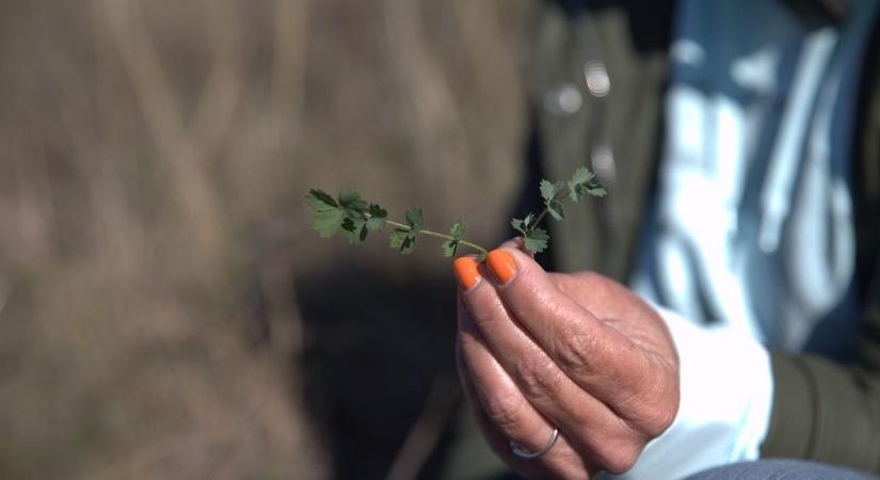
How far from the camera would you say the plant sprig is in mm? 592
